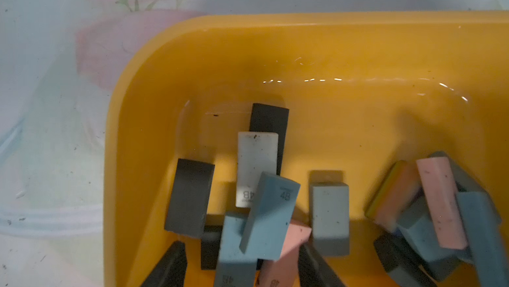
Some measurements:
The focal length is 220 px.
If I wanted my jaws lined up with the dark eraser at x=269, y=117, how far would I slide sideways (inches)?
0.7 in to the right
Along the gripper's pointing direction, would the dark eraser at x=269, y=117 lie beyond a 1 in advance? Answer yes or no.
Yes
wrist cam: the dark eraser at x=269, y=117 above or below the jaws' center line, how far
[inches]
0.7 in up
